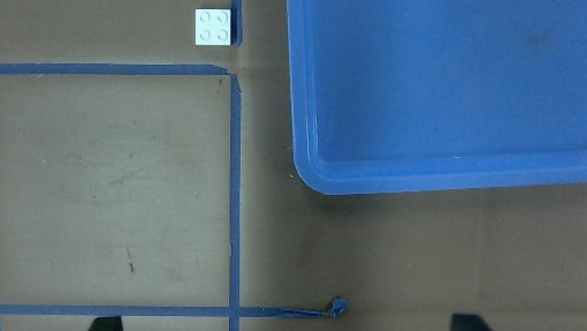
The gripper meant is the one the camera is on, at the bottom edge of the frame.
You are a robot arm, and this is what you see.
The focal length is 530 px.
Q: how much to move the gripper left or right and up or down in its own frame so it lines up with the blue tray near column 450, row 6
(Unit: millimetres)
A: right 177; up 135
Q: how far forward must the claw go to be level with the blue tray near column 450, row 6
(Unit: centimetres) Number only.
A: 35.3
